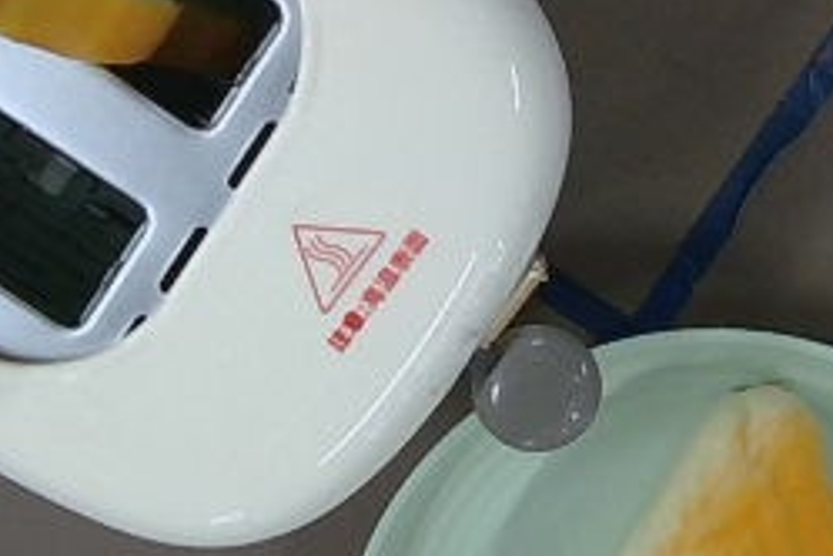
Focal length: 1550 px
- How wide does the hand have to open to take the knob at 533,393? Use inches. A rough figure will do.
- 1 inch.
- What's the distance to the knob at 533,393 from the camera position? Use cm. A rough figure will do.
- 28 centimeters.
